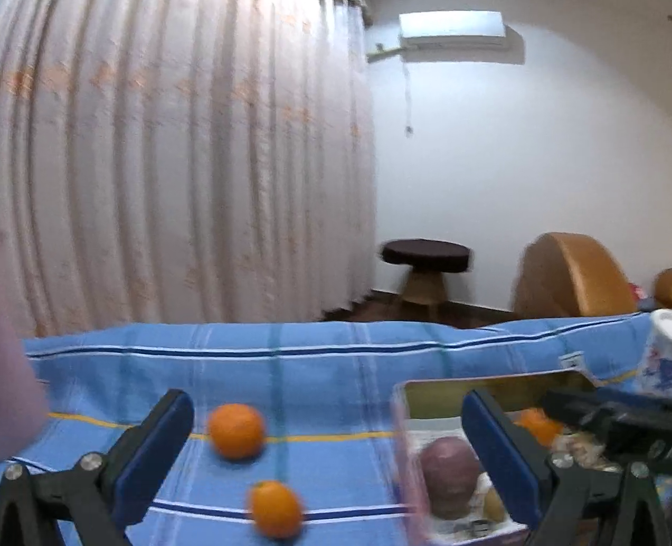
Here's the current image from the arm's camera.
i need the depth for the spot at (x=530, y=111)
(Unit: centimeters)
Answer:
185.3
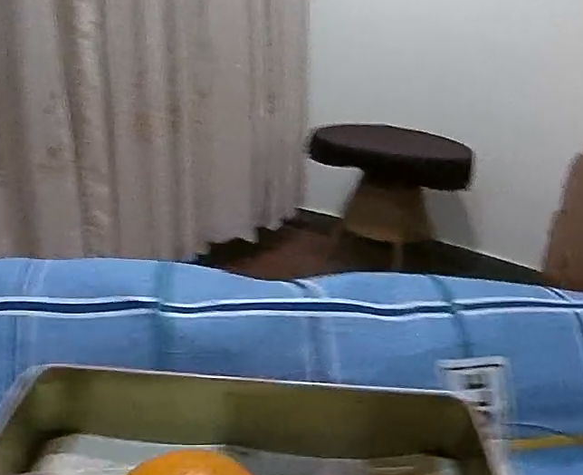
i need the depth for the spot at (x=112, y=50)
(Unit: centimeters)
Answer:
140.3
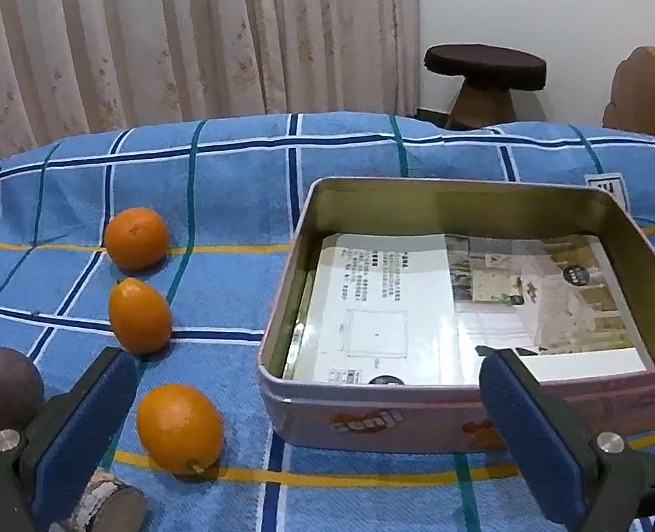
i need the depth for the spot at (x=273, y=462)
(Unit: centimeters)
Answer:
16.0
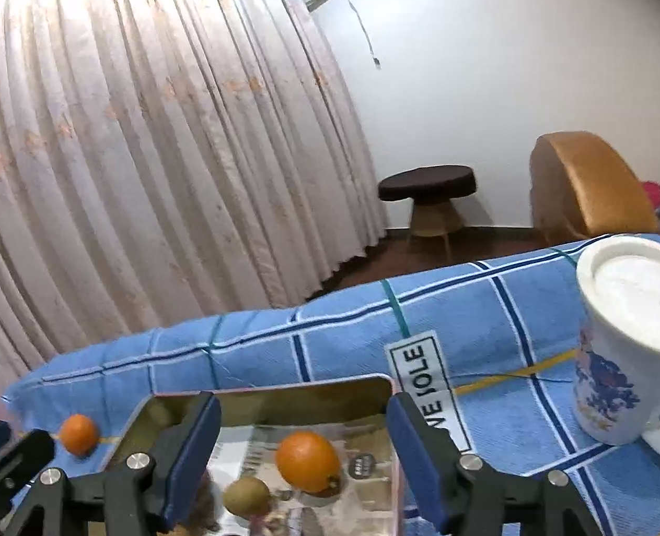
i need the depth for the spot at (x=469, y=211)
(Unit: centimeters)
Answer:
218.2
